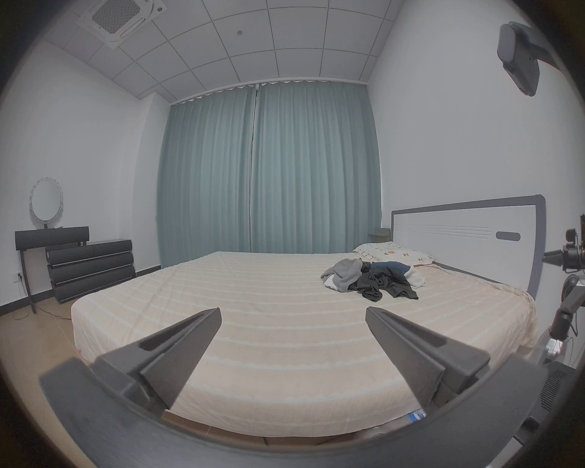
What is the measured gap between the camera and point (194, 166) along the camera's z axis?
6.389 ft

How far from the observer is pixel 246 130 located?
74.08 inches

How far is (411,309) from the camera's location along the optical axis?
0.465 metres

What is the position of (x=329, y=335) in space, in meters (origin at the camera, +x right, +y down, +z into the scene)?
(0.109, 0.289, 0.393)

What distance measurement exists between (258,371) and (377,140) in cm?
253.2

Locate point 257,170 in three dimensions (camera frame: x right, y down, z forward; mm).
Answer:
(-432, -809, 1910)

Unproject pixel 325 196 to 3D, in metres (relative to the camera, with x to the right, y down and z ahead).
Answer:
(0.415, -0.464, 1.888)

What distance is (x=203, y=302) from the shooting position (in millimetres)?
555

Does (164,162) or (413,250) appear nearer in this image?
(413,250)

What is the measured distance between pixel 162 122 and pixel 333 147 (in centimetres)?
282.6

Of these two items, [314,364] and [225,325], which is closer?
[314,364]

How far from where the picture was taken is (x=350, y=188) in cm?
188.2

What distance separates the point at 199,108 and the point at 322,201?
2470 mm

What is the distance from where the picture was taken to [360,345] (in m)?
0.340

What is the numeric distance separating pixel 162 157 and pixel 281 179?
205.9 cm

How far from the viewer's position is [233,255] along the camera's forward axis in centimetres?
150.0

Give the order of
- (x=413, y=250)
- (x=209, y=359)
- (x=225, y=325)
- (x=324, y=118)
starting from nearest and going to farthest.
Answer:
(x=209, y=359) < (x=225, y=325) < (x=413, y=250) < (x=324, y=118)

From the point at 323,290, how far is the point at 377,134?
7.188 ft

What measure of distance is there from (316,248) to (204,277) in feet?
4.496

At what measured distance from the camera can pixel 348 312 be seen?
0.508 metres

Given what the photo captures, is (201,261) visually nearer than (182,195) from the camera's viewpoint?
Yes

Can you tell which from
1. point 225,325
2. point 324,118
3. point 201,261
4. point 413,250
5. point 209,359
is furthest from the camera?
point 324,118

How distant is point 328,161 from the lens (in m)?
1.869
